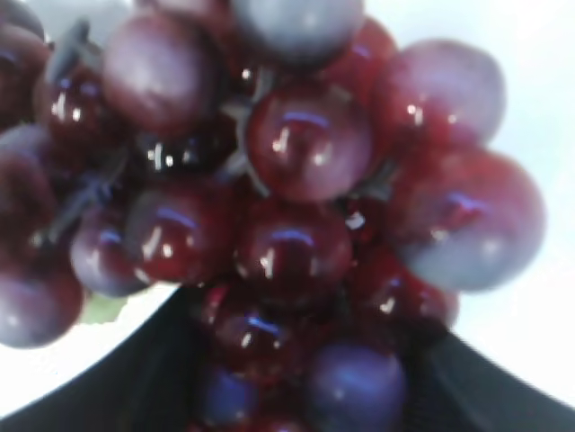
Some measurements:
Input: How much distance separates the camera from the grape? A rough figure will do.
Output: approximately 8 centimeters
